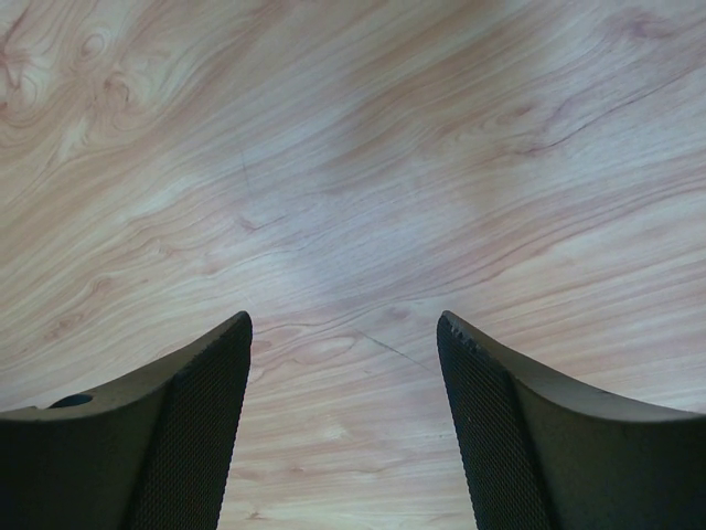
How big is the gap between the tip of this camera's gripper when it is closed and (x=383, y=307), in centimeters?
6.2

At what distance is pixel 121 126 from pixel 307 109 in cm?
8.6

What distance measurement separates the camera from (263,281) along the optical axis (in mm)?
217

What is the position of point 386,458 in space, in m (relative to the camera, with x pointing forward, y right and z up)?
(0.283, 0.026, -0.130)

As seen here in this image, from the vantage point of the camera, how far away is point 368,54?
5.71 inches

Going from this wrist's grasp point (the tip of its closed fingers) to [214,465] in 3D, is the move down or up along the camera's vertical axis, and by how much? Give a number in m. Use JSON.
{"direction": "down", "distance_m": 0.030}

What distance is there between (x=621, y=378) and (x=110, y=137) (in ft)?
0.85

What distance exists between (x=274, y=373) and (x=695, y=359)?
0.694 ft

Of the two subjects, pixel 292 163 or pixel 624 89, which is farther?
pixel 292 163

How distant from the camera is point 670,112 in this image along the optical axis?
0.13 metres

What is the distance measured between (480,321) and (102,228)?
0.20 metres

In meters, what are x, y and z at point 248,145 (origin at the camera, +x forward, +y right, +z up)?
(0.175, -0.041, 0.048)

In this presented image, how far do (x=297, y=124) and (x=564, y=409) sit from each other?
0.14 metres

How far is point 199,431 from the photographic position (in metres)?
0.10

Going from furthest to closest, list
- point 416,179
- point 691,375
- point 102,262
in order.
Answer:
point 102,262, point 691,375, point 416,179

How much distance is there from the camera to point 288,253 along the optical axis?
20.3 centimetres

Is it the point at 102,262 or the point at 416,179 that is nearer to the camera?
the point at 416,179

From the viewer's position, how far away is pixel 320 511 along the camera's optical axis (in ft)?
1.15

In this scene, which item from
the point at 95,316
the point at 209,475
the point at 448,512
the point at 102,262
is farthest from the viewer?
the point at 448,512

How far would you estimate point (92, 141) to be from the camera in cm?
19.2

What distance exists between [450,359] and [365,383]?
0.12 metres

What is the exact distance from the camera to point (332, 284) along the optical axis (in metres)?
0.21

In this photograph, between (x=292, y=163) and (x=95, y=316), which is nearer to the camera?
(x=292, y=163)

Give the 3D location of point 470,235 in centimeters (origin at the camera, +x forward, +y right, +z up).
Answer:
(17.5, 5.0, 1.1)

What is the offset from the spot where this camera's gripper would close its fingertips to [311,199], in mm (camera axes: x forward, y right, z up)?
(34, -15, 48)

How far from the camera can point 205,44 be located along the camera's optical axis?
6.13 inches

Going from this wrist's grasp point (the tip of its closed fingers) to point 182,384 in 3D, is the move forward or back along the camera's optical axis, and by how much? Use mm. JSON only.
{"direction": "back", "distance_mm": 62}
